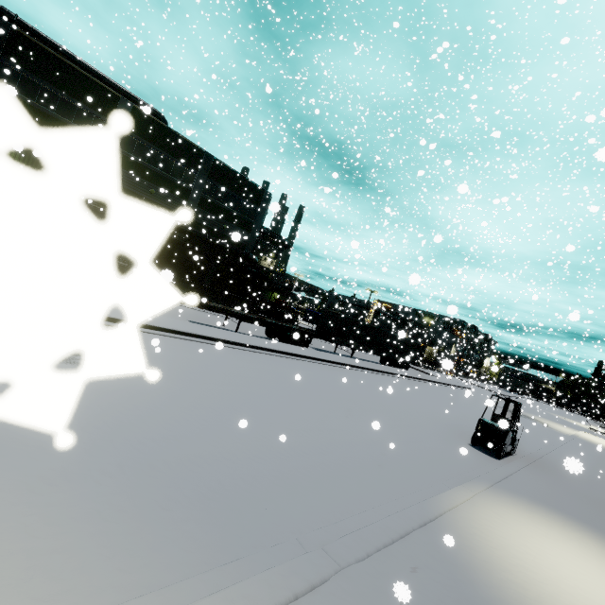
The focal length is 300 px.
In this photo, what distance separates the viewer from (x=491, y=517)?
5.97 metres

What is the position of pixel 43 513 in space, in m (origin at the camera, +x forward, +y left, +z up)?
(3.19, 2.73, -2.23)

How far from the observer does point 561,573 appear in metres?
4.90

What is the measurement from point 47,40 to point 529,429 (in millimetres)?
46803

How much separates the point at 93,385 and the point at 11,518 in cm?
368

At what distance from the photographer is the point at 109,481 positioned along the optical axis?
393 cm

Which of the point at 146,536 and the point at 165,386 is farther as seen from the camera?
the point at 165,386

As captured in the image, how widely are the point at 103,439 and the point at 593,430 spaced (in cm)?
6233

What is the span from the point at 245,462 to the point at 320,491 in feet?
4.72

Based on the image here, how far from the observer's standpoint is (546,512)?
23.6 ft

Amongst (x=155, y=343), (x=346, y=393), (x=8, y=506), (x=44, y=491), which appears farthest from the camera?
(x=346, y=393)

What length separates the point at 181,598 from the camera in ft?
9.07

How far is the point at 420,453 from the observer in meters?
9.12

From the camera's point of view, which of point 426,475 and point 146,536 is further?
point 426,475

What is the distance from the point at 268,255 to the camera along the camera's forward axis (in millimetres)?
58188

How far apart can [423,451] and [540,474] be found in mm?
4653

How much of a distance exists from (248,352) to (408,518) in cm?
1154

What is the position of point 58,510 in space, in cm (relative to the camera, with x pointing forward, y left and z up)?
(328, 265, -226)

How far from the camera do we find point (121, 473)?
416 cm

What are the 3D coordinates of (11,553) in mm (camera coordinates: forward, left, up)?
(2734, 2628, -2269)

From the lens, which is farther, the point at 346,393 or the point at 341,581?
the point at 346,393

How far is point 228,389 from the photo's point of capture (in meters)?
8.91

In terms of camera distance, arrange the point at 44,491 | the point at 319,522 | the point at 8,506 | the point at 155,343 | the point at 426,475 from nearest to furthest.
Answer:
the point at 8,506, the point at 44,491, the point at 319,522, the point at 155,343, the point at 426,475
